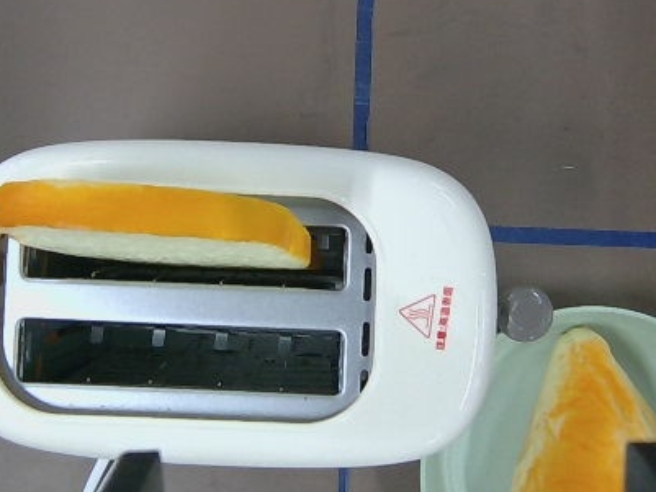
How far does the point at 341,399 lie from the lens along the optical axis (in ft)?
1.013

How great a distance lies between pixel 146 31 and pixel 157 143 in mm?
178

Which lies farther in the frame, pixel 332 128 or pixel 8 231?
pixel 332 128

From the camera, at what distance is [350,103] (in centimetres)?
45.9

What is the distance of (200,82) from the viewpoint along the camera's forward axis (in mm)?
459

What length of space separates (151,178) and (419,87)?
0.695 feet

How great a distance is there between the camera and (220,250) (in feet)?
0.864

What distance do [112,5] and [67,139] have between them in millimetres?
86

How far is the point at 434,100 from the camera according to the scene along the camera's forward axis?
459 millimetres

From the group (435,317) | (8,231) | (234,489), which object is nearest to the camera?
(8,231)

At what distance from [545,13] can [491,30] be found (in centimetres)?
3.4

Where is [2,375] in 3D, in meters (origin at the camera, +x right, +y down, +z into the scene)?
(-0.130, 0.051, 0.310)

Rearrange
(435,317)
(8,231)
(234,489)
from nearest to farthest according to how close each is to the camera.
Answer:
(8,231)
(435,317)
(234,489)

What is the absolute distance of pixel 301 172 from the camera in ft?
0.991

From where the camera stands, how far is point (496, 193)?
464 millimetres

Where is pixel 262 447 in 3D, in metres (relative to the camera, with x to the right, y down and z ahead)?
(-0.026, 0.079, 0.306)

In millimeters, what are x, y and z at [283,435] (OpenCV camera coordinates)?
(-17, 74, 306)

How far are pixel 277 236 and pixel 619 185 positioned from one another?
29.0 cm

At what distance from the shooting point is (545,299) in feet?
1.084

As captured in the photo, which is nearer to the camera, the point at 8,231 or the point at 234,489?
the point at 8,231

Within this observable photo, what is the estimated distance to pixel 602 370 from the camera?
439 millimetres

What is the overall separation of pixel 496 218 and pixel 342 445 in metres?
0.210
